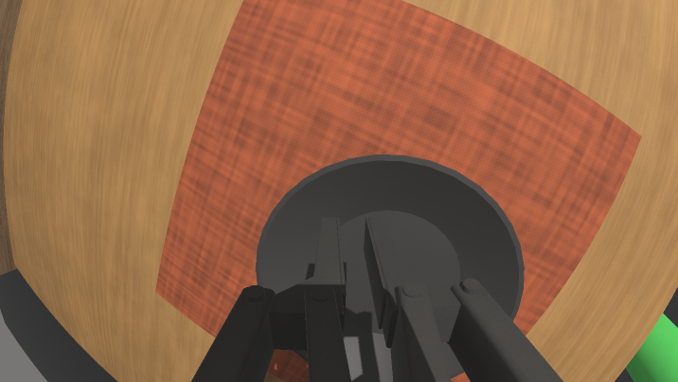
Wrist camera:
how far ahead of the gripper tips is the plate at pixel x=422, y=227 along its axis
Report lengths in mm. Answer in JSON. Answer: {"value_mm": 52}
If I'm looking through this camera, how far away is point x=482, y=142? Report lengths in mm. Answer in JSON. Answer: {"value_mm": 160}
L/R offset to the plate from the tips? Report lengths in mm. Answer in JSON. Use signs: + is right. Answer: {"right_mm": 45}
